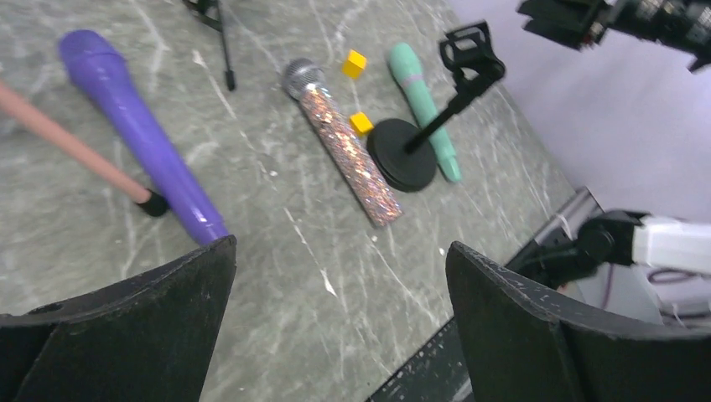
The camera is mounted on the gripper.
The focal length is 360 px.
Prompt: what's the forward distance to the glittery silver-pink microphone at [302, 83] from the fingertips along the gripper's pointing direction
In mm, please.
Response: 306 millimeters or so.

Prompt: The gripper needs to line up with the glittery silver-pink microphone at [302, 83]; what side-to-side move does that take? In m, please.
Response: Roughly 0.060 meters left for the glittery silver-pink microphone at [302, 83].

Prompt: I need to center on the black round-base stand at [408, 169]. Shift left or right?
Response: Right!

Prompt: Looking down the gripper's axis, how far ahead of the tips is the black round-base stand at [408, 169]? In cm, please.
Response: The black round-base stand at [408, 169] is 27.0 centimeters ahead.

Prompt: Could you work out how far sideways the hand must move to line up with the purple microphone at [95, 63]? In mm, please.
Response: Something like 224 millimeters left.

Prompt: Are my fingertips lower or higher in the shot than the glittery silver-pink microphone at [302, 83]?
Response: The fingertips are lower in the shot.

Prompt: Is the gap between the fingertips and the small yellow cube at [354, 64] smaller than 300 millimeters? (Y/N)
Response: N

